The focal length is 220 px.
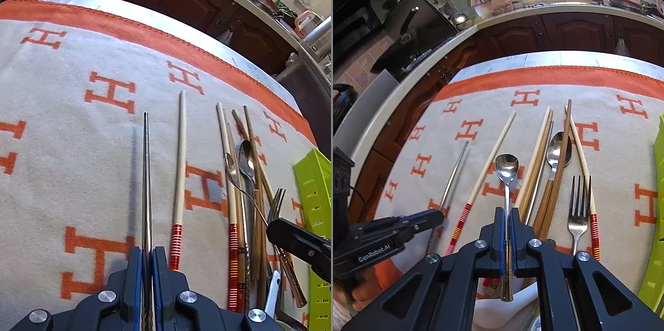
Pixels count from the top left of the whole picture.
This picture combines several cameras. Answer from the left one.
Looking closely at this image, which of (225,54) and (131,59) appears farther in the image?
(225,54)

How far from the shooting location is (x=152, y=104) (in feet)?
0.678

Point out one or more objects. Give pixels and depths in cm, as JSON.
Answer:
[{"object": "thin metal chopstick", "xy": [146, 171], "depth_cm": 16.2}, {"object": "orange-and-cream blanket", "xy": [18, 171], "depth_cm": 12.1}]

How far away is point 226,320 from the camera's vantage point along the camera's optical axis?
6.4 centimetres

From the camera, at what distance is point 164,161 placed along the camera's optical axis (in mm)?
180

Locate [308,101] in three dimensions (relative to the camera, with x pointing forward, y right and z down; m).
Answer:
(0.772, 0.612, -0.294)

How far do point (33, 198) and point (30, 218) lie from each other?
1.3 centimetres

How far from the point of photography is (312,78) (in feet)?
2.471

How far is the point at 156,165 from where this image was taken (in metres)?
0.175

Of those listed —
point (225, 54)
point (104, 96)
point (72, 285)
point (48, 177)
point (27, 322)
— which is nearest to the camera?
point (27, 322)

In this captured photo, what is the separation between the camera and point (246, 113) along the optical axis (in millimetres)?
267

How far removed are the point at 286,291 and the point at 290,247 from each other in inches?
4.10

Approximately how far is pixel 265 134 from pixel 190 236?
211mm

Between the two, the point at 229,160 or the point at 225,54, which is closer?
the point at 229,160

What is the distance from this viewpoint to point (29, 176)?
0.404 ft

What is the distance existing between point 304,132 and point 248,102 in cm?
20.4

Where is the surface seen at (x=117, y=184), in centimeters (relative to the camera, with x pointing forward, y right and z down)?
(15.1, -3.4, 1.3)

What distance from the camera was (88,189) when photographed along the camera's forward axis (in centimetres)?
13.9
